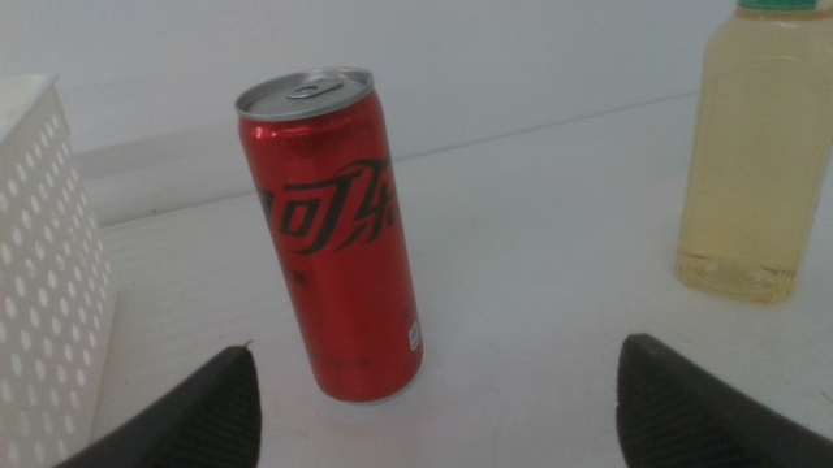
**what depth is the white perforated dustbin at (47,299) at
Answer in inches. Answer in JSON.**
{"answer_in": 10.5}

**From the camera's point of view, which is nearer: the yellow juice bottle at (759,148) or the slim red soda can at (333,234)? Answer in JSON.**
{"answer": "slim red soda can"}

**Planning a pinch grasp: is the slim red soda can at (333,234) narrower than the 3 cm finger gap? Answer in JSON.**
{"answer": false}

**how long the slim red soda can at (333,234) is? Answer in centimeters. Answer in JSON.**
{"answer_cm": 15.0}

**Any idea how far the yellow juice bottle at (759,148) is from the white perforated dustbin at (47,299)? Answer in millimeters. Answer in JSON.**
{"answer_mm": 332}

